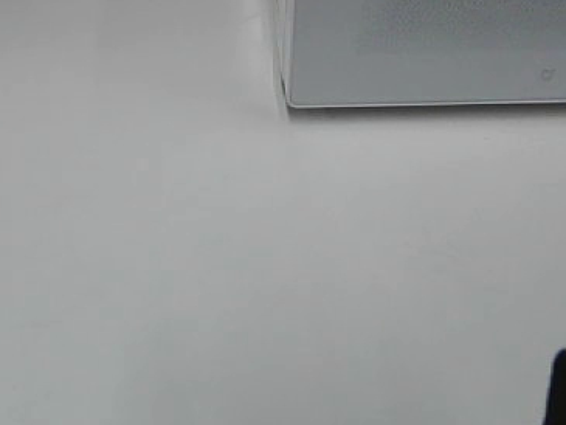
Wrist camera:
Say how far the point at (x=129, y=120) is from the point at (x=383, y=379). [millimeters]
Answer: 255 mm
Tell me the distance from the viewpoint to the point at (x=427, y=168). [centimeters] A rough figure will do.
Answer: 50 cm
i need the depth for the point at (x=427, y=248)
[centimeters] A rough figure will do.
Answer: 45 cm
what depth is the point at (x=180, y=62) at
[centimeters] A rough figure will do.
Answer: 57 cm
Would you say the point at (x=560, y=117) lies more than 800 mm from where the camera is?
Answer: No
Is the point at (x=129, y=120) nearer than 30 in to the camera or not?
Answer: Yes
